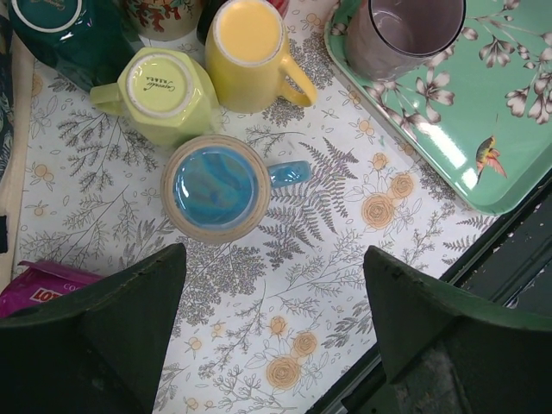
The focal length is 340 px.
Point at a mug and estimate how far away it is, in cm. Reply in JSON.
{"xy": [217, 183], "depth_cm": 25.6}
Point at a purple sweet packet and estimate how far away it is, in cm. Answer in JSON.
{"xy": [47, 280], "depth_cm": 29.9}
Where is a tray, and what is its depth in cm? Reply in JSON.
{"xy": [476, 103], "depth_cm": 39.2}
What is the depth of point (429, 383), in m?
0.086
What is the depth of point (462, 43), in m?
0.386
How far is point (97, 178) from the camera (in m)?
0.351
